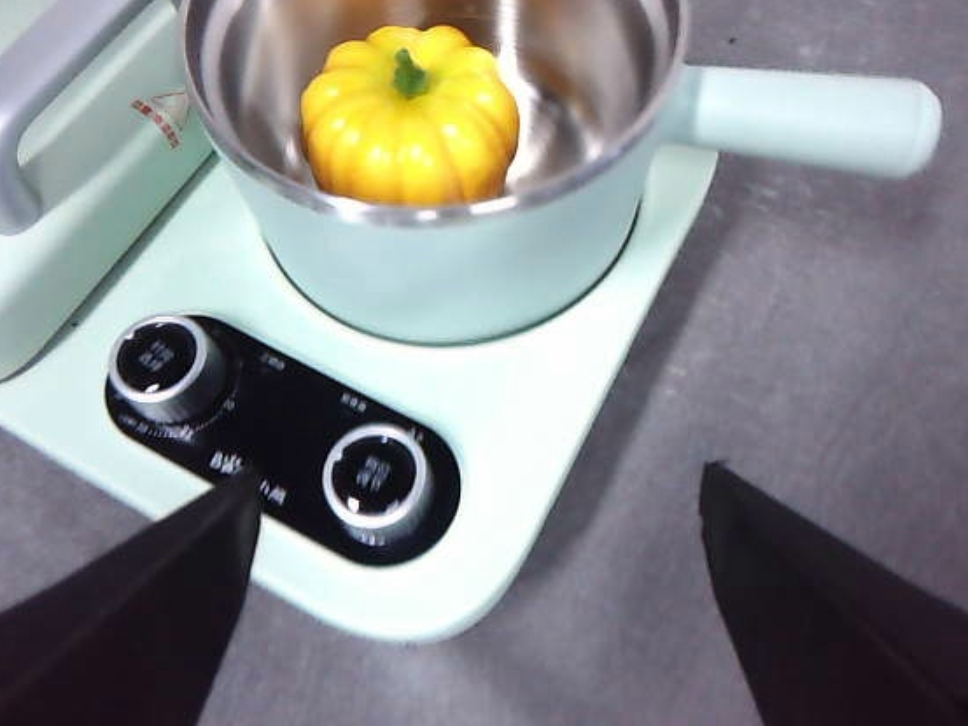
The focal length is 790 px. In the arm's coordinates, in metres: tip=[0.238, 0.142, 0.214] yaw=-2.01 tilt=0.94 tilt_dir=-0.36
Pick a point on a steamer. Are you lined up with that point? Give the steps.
Steamer: pixel (431, 261)
Going straight down, the gripper lands at: (528, 671)
Error right in the image ≈ -0.021 m
Error up in the image ≈ 0.093 m
Image right, in the arm's axes = (cos(yaw), sin(yaw)) = (cos(-2.01), sin(-2.01)) = (-0.425, -0.905)
Image up, in the arm's axes = (-sin(yaw), cos(yaw)) = (0.905, -0.425)
Move = error right × image right + error up × image up = -0.021 × (-0.425, -0.905) + 0.093 × (0.905, -0.425) = (0.093, -0.021) m
New position = tip + move = (0.238, 0.142) + (0.093, -0.021) = (0.331, 0.121) m
Distance to move = √(0.093² + (-0.021)²) = 0.095 m
Lined up (within 0.02 m)? 0.095 ≥ 0.02, so no
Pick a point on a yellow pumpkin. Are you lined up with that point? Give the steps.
Yellow pumpkin: pixel (408, 116)
Going straight down, the gripper lands at: (528, 671)
Error right in the image ≈ -0.032 m
Error up in the image ≈ 0.156 m
Image right, in the arm's axes = (cos(yaw), sin(yaw)) = (cos(-2.01), sin(-2.01)) = (-0.425, -0.905)
Image up, in the arm's axes = (-sin(yaw), cos(yaw)) = (0.905, -0.425)
Move = error right × image right + error up × image up = -0.032 × (-0.425, -0.905) + 0.156 × (0.905, -0.425) = (0.155, -0.037) m
New position = tip + move = (0.238, 0.142) + (0.155, -0.037) = (0.393, 0.105) m
Distance to move = √(0.155² + (-0.037)²) = 0.159 m
Lined up (within 0.02 m)? 0.159 ≥ 0.02, so no
